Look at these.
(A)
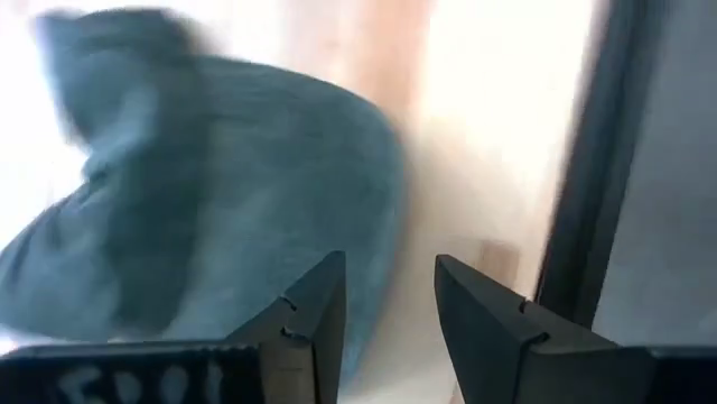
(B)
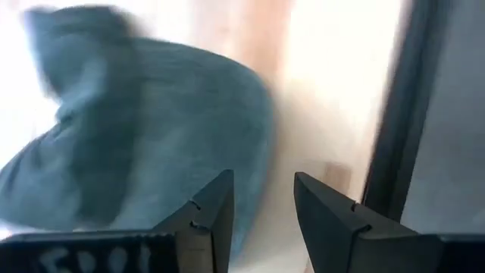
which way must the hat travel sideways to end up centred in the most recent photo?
right

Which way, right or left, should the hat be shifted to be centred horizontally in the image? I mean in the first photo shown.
right

